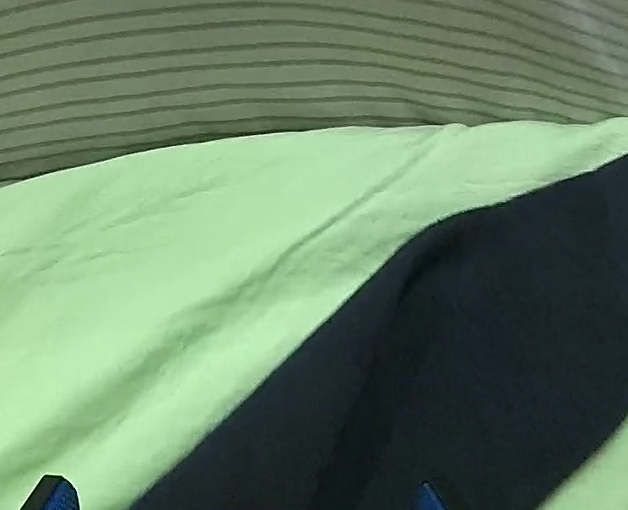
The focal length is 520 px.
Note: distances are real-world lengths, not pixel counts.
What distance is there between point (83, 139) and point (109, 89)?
0.03m

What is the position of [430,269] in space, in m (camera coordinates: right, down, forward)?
(0.047, 0.005, 0.206)

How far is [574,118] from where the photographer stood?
28.5 cm

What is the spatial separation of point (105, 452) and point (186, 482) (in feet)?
0.10

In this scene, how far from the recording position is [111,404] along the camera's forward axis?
16.6 centimetres

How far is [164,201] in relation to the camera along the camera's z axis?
0.21m

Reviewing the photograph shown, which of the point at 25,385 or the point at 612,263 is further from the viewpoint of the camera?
the point at 612,263

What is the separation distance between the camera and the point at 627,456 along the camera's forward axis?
0.17 meters

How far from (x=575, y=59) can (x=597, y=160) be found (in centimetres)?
6.7

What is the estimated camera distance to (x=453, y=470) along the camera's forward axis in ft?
0.55

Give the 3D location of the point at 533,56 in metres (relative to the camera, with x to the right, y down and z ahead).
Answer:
(0.125, -0.115, 0.260)

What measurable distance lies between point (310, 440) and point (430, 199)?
11.5cm

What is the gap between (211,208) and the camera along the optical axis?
21.0cm

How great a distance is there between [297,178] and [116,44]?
3.83 inches

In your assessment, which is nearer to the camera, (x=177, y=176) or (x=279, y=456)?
(x=279, y=456)

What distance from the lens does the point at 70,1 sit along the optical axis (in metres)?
0.18

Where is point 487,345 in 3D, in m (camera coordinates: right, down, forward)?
(0.069, 0.033, 0.194)

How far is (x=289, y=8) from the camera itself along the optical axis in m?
0.20

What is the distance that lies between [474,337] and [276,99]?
0.430ft

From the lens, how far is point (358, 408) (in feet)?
0.58
